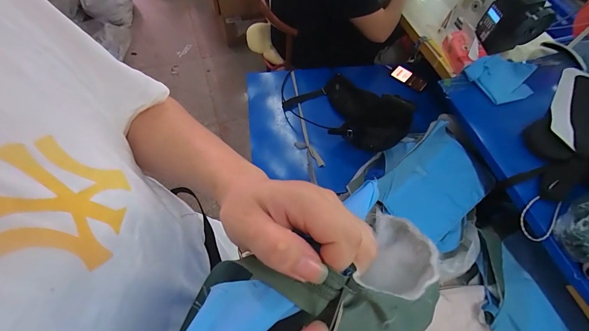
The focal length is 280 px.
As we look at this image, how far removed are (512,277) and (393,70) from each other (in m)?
0.807

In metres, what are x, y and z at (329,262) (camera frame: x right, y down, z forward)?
(0.021, 0.058, 0.172)

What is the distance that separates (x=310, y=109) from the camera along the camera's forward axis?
1038 mm

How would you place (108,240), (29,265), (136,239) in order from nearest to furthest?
(29,265)
(108,240)
(136,239)

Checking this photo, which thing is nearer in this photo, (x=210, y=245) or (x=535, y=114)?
(x=210, y=245)

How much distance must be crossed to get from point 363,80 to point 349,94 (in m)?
0.137

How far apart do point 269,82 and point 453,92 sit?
0.668 metres

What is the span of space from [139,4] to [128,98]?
2149mm

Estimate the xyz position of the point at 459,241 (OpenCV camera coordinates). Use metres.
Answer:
(0.498, 0.228, 0.853)

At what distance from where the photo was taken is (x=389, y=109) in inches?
39.23

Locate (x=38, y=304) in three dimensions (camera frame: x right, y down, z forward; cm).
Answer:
(-15.1, 8.2, 16.9)

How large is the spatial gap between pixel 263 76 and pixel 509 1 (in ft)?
2.883

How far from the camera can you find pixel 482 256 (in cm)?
87.8

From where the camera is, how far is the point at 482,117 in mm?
876

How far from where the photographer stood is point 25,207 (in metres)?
0.163

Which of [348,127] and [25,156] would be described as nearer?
[25,156]

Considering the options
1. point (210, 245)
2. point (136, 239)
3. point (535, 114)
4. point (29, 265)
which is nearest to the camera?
point (29, 265)

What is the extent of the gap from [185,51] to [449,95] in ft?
4.993

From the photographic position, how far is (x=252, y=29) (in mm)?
1249

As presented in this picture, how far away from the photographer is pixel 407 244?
0.226 m

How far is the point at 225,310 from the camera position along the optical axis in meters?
0.172

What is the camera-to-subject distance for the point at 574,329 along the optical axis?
69.3cm

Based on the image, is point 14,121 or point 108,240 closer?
point 14,121
